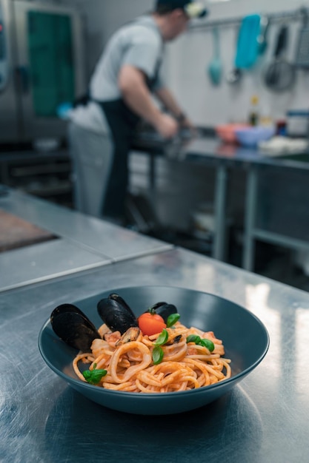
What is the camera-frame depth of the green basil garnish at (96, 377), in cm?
68.4
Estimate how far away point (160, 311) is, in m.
0.830
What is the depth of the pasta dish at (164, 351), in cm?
72.2
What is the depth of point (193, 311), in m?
0.787
